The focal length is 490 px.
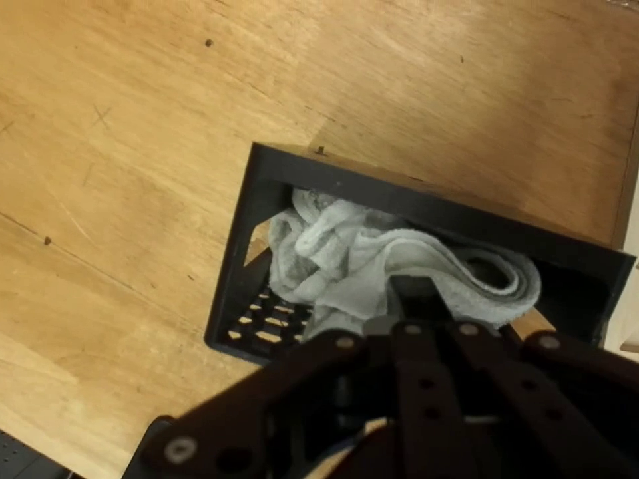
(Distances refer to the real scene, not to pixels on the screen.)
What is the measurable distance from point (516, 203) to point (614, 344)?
0.100 metres

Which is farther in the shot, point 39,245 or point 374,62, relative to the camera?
point 39,245

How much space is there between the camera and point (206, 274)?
319 mm

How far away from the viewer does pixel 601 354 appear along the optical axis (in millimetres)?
115

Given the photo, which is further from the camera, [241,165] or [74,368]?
[74,368]

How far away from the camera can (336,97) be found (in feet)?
0.954

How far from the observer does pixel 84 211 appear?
0.322 meters

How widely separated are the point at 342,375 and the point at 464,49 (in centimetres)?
22.9

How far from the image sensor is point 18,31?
0.307 m

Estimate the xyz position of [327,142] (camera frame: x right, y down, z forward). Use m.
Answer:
(0.005, -0.059, 0.295)

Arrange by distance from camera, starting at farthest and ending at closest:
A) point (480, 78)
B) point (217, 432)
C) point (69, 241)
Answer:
1. point (69, 241)
2. point (480, 78)
3. point (217, 432)

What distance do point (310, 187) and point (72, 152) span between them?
0.222m

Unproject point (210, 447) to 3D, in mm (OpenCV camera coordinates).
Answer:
(-19, 37, 86)

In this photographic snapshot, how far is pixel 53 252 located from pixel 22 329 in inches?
2.48

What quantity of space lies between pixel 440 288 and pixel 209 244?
189 mm

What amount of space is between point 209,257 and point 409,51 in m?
0.176

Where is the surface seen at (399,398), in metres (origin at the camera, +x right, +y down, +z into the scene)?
(0.015, 0.030, 0.092)

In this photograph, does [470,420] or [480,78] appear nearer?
[470,420]

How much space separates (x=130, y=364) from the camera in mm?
337

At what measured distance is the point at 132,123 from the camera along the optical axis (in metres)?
0.308

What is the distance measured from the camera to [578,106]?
27.5cm

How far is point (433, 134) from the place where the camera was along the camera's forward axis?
0.287m

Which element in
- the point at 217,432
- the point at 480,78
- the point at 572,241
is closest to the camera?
the point at 217,432
